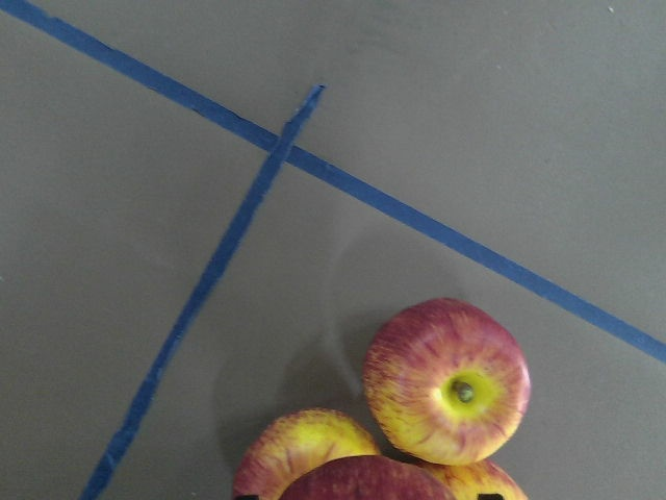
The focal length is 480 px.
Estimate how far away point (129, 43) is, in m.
0.241
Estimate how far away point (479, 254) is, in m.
0.261
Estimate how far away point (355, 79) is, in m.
0.253
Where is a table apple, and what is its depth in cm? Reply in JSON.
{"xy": [446, 381], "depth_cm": 20.0}
